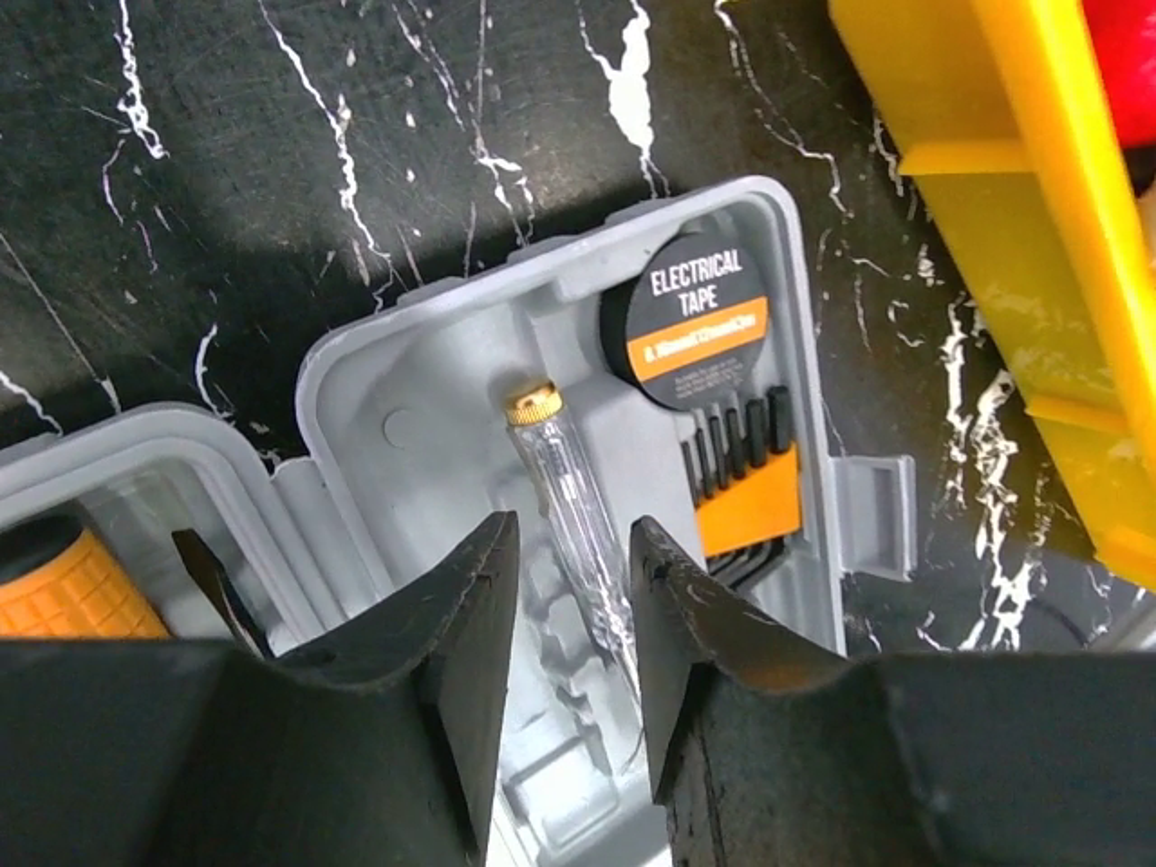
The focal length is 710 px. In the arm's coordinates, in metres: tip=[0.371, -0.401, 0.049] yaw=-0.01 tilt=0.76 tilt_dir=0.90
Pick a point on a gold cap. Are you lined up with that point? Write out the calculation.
Gold cap: at (535, 405)
Going straight down, the gripper lands at: (526, 498)
Error right in the image ≈ 0.000 m
Error up in the image ≈ 0.024 m
Image right, in the arm's axes = (cos(yaw), sin(yaw)) = (cos(-0.01), sin(-0.01)) = (1.000, -0.010)
Image up, in the arm's axes = (-sin(yaw), cos(yaw)) = (0.010, 1.000)
Move = error right × image right + error up × image up = 0.000 × (1.000, -0.010) + 0.024 × (0.010, 1.000) = (0.000, 0.024) m
Goal = tip + move = (0.371, -0.401) + (0.000, 0.024) = (0.371, -0.377) m
Distance to move = √(0.000² + 0.024²) = 0.024 m
Lined up (within 0.02 m)? 0.024 ≥ 0.02, so no
